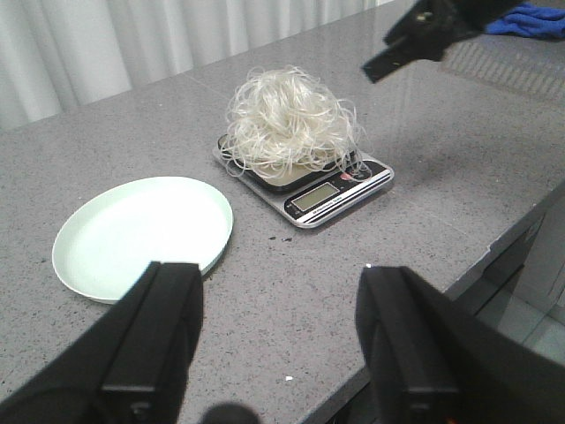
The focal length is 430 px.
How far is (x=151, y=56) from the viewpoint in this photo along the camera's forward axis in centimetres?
81.3

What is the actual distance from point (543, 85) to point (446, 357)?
0.77 meters

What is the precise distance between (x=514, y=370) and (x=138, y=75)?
2.742 feet

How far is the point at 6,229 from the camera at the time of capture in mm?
501

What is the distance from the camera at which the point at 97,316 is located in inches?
15.60

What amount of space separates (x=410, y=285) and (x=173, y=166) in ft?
1.70

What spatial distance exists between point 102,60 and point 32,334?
1.662 feet

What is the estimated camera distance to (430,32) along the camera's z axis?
368 millimetres

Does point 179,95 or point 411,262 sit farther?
point 179,95

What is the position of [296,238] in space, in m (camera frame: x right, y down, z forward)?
(0.014, 0.049, 0.463)

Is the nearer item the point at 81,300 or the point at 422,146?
the point at 81,300

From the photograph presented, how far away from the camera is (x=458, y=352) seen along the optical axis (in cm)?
7.8

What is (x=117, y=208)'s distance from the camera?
1.659ft

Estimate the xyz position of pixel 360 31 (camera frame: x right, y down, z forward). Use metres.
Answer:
(0.171, -0.356, 0.962)

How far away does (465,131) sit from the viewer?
613 millimetres

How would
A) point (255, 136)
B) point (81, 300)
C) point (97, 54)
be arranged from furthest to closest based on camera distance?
point (97, 54) > point (255, 136) > point (81, 300)

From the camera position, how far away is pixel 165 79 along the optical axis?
0.82 metres

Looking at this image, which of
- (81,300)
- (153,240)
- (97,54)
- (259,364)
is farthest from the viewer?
(97,54)

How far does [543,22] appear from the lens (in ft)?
2.81

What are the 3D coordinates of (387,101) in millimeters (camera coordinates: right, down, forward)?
(167, -147, 697)

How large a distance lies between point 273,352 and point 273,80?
29.1cm

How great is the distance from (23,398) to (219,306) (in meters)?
0.34

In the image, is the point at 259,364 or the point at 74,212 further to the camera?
the point at 74,212
